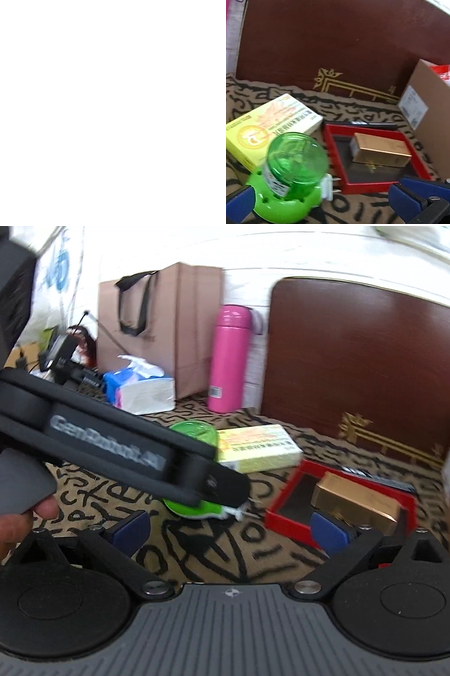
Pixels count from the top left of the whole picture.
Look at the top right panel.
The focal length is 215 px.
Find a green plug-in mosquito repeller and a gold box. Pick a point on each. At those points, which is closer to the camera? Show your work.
Green plug-in mosquito repeller: at (290, 178), depth ≈ 13.8 cm
Gold box: at (380, 151), depth ≈ 26.7 cm
Depths: 13.8 < 26.7
Answer: green plug-in mosquito repeller
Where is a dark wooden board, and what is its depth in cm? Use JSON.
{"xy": [357, 41], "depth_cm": 37.3}
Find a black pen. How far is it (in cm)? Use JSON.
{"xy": [371, 124], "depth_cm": 32.9}
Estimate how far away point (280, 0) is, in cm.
31.0
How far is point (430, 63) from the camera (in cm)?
38.6
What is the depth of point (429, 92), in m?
0.350
